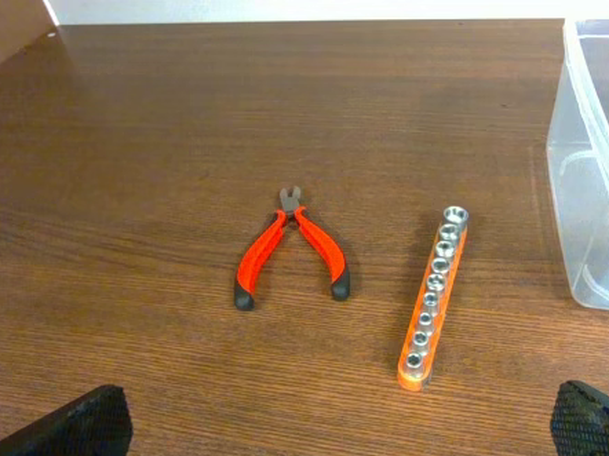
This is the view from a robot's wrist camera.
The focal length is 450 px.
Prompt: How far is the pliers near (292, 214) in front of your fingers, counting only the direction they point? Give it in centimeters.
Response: 22.8 cm along the approach axis.

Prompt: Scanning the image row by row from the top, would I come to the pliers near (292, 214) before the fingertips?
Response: Yes.

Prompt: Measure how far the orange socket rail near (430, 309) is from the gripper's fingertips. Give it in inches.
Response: roughly 6.4 in

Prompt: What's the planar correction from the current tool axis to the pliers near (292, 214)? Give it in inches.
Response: Aligning the claw with the pliers near (292, 214) in the gripper's frame takes 1.5 in left and 1.8 in down.

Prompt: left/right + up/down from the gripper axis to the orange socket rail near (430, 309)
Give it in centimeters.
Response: Move the gripper 4.8 cm right and 6.8 cm down.

